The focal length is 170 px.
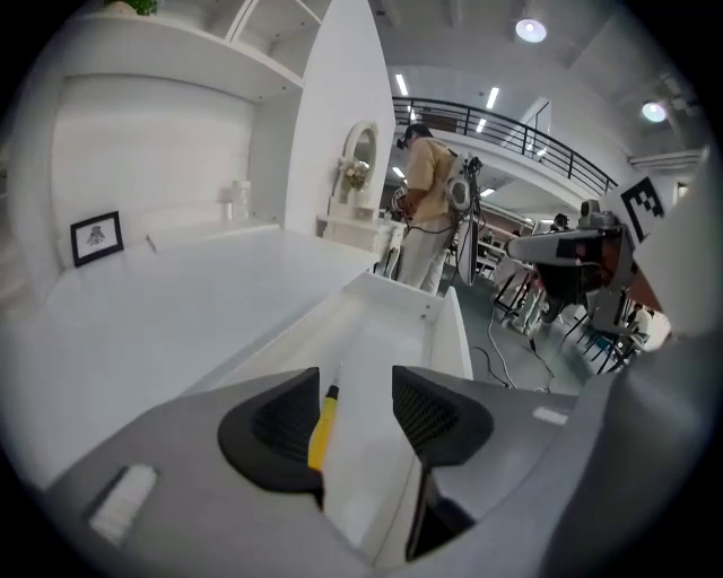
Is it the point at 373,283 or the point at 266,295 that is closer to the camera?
the point at 266,295

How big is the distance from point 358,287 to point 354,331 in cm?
16.2

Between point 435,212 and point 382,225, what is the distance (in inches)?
15.00

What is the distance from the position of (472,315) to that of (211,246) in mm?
2679

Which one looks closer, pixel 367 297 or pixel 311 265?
pixel 311 265

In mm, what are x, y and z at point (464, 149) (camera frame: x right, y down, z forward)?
(2430, -3081, 2831)

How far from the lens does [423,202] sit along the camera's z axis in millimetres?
991

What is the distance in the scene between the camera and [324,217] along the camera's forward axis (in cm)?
110.6

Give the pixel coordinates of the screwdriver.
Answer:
[323, 418]

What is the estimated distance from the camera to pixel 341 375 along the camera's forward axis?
269mm

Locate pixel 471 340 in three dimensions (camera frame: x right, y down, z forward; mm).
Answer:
(1235, 582, 1587)

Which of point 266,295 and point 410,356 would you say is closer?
point 266,295

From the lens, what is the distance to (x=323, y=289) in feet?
0.826

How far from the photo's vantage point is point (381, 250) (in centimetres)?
117.4

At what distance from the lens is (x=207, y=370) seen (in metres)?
0.103

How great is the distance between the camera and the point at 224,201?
0.517m

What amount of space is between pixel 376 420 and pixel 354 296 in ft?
1.131

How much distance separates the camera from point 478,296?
2.765 meters
